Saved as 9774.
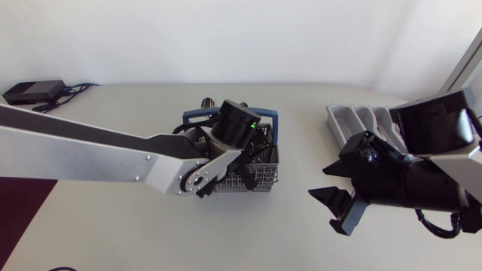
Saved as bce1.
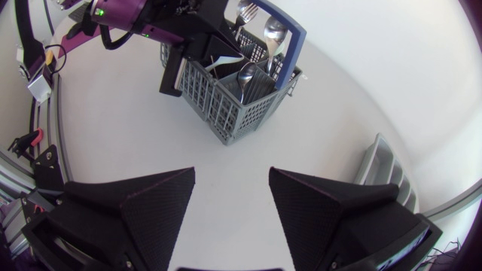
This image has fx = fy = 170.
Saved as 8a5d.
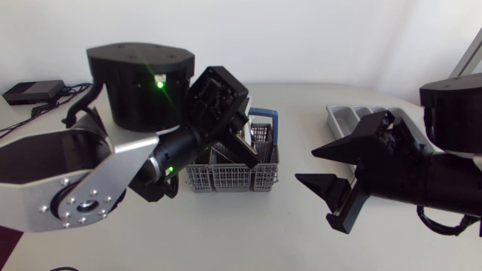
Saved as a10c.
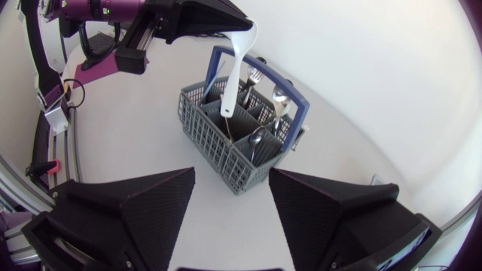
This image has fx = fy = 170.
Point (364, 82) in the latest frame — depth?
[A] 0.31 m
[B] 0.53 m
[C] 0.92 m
B
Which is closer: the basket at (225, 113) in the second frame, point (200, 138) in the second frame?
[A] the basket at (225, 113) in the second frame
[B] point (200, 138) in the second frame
A
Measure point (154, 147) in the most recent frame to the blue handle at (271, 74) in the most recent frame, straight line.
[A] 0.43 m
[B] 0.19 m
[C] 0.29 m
C
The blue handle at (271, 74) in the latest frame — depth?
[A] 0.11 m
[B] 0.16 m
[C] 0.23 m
C
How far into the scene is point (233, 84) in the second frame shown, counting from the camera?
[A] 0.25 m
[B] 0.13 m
A
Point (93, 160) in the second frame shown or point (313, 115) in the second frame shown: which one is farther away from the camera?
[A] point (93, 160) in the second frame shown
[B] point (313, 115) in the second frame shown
B
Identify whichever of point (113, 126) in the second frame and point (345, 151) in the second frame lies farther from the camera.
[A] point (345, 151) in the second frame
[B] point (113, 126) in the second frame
A
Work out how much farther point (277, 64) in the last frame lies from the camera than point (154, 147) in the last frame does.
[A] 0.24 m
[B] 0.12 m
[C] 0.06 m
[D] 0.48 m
D
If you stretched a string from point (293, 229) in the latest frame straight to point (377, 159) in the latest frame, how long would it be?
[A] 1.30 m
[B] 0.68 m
B
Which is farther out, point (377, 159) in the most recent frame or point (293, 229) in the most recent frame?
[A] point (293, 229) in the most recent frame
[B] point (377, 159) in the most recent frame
B
